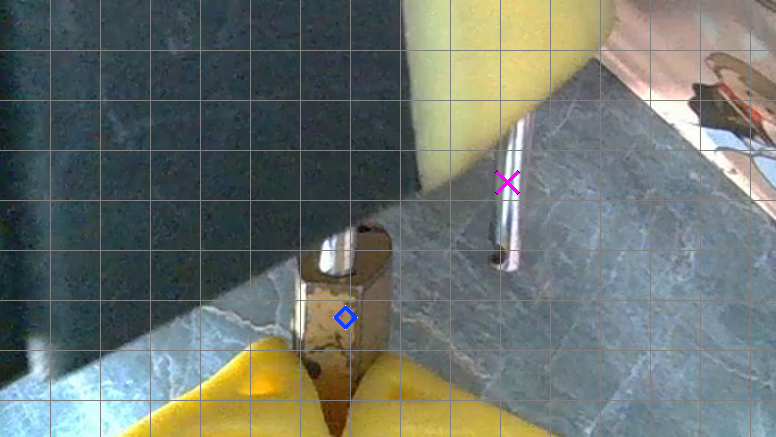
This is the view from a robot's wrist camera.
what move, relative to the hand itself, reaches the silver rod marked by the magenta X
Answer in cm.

About 2.3 cm right, 2.1 cm up and 1.8 cm forward.

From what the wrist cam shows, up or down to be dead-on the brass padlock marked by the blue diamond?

In the picture, up.

